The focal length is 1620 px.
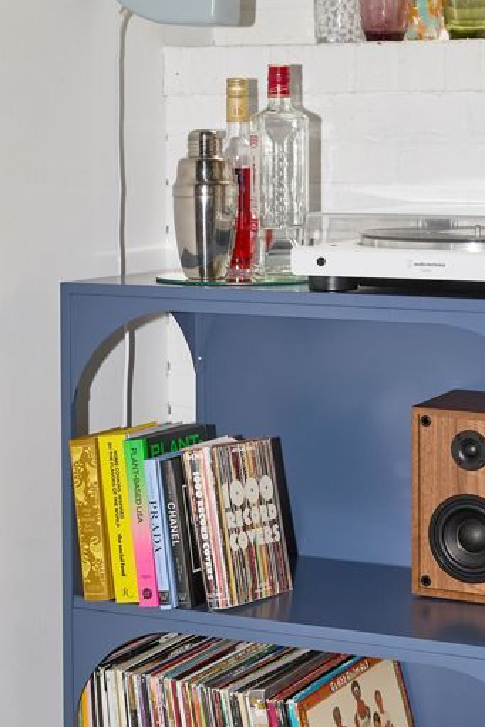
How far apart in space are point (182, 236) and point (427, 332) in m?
0.43

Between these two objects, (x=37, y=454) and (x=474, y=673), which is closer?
(x=474, y=673)

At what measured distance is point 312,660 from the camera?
2.55 metres

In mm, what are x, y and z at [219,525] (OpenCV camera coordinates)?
(-34, 243, 2423)

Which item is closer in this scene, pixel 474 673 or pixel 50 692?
pixel 474 673

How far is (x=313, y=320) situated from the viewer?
8.83 ft

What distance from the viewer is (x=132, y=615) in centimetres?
245

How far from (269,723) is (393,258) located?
2.33 feet

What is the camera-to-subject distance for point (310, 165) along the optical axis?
279 cm

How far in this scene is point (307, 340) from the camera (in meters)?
2.72

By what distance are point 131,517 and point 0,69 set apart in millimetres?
699

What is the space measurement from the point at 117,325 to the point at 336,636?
58cm

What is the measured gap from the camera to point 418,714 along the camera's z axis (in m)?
2.69

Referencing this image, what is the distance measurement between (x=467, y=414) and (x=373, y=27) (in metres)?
0.72

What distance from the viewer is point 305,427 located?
2.74 meters

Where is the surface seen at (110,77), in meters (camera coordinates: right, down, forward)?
(-0.22, -0.47, 2.73)

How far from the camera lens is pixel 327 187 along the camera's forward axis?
2.78 m

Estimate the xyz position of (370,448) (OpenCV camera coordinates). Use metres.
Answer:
(0.21, 0.14, 2.68)

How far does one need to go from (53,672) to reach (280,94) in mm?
1005

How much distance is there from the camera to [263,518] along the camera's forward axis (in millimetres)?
2506

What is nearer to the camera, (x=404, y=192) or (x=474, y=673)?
(x=474, y=673)
